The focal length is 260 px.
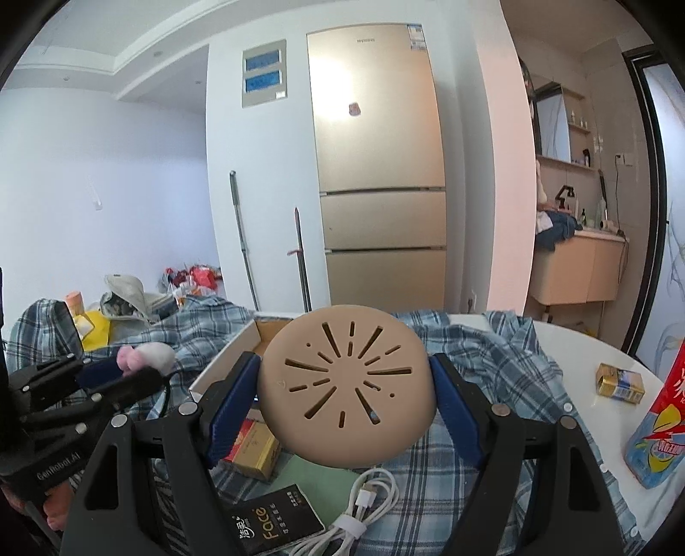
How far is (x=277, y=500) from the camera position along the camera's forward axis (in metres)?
0.144

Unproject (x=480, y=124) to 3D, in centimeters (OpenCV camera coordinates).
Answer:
(68.8, -79.9, 98.7)

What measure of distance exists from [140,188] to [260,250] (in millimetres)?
1953

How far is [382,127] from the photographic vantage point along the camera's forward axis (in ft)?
2.983

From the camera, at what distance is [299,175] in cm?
151.6

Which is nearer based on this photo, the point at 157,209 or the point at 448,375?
the point at 448,375

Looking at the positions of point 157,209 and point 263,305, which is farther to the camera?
point 157,209

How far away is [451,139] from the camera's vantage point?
1311 millimetres

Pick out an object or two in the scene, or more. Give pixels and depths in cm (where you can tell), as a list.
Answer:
- blue plaid cloth (492, 372): 27.1 cm
- tan round soft cushion (345, 385): 10.4 cm
- white cable (363, 504)
- gold box (621, 382)

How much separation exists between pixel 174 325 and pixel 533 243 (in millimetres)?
1410

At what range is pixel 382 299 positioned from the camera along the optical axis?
3.819 feet

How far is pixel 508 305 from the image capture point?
45.43 inches

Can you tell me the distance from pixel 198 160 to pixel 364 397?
3.935 m

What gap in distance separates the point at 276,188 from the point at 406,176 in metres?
0.921

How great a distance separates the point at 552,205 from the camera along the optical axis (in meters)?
1.257

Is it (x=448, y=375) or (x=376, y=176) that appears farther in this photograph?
(x=376, y=176)

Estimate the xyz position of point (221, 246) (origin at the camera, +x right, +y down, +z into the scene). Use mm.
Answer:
(-878, -282, 1768)

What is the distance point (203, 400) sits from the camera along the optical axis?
0.252 ft
